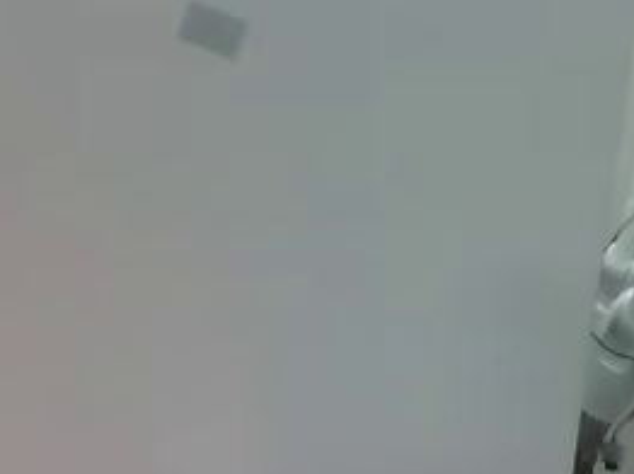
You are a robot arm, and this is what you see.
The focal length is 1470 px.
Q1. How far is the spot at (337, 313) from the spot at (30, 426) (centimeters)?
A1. About 16.5 cm

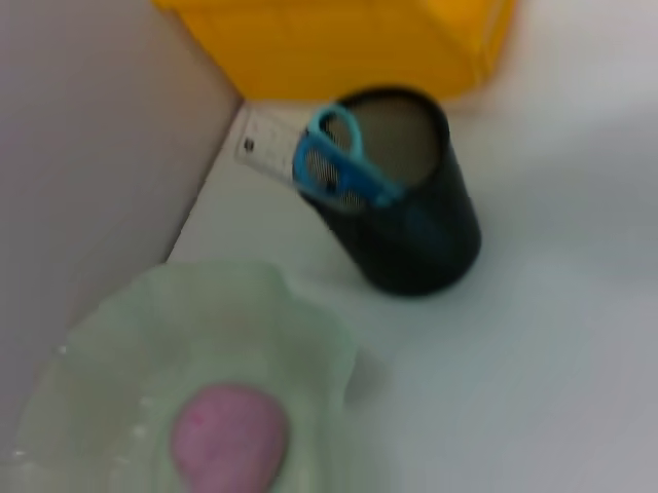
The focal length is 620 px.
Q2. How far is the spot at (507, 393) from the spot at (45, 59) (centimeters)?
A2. About 32.3 cm

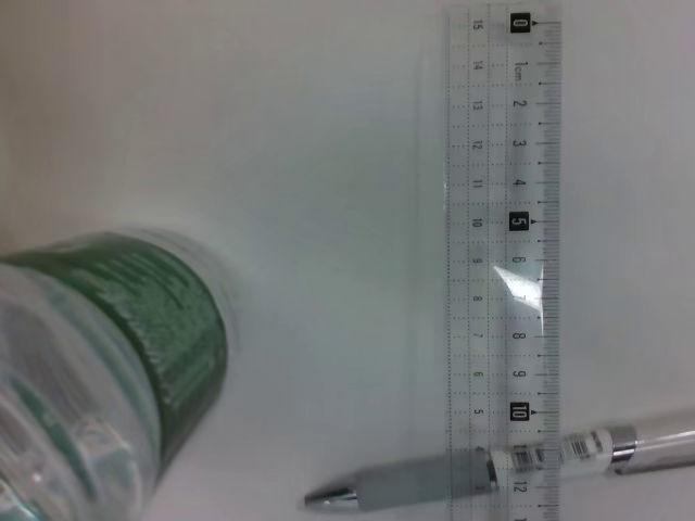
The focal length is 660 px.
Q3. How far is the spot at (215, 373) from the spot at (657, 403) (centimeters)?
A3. About 12.4 cm

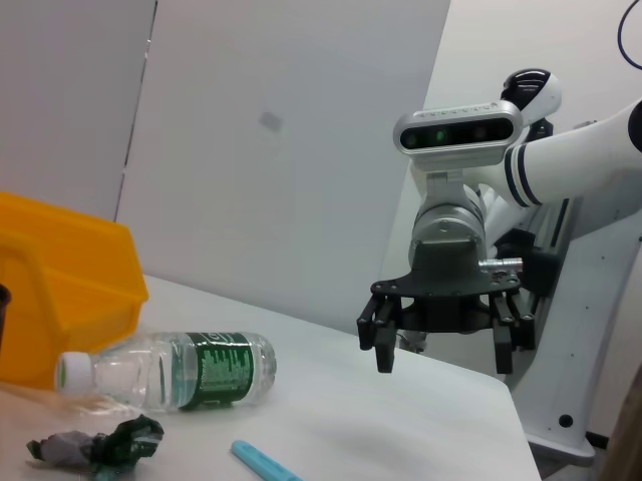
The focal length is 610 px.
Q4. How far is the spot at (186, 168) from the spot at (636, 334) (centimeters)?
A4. About 249.2 cm

